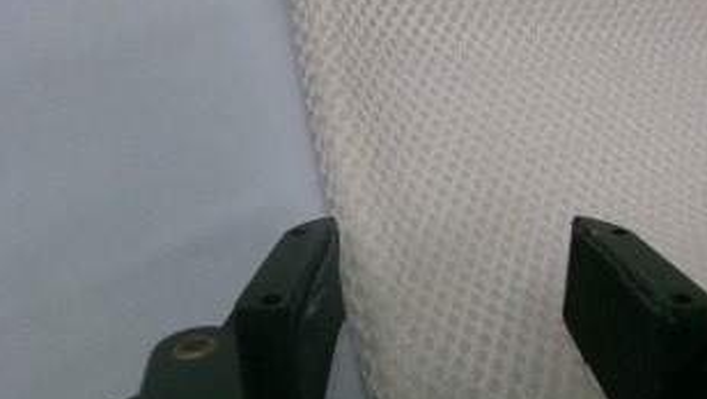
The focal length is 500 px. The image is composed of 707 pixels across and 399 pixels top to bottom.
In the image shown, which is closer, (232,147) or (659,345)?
(659,345)

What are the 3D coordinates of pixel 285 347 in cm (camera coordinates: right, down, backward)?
(-0.9, 2.1, -6.9)

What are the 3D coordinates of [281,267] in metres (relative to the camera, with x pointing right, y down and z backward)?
(-0.011, 0.011, -0.080)

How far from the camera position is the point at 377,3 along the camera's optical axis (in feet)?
0.457

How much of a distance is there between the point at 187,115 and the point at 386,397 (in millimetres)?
86

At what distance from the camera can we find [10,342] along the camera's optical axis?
0.108 meters

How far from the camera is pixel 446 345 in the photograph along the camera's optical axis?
0.098 m

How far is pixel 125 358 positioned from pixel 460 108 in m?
0.101

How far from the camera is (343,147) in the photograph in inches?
4.61

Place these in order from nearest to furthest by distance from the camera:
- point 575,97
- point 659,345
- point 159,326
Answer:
point 659,345 < point 159,326 < point 575,97

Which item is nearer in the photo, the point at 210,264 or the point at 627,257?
the point at 627,257

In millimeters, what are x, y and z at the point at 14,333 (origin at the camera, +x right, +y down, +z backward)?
(-70, 28, -109)

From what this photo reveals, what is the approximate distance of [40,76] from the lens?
0.131m

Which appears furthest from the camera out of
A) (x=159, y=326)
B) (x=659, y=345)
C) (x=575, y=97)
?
(x=575, y=97)

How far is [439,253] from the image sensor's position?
111 millimetres

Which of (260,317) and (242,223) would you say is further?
(242,223)

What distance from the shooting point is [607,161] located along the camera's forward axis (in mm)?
140

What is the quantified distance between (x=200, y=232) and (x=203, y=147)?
22 mm

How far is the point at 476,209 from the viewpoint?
0.394 feet

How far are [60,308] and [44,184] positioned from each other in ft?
0.097

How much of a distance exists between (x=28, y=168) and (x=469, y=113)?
0.108 m

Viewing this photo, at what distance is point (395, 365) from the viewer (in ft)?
0.311

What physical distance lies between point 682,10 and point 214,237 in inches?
6.81
